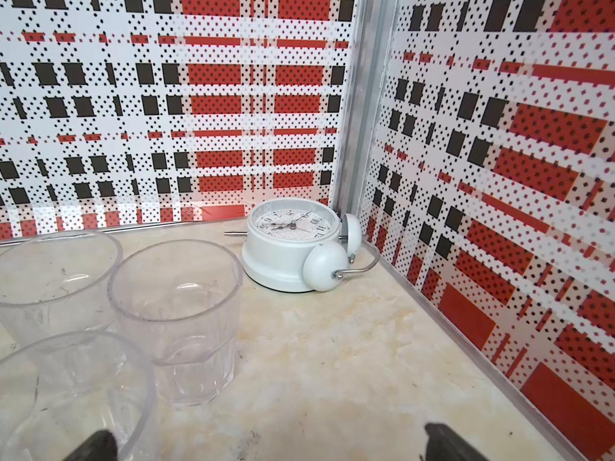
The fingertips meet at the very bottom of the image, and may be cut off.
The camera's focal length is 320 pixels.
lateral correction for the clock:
Right 3 cm.
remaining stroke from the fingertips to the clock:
23 cm.
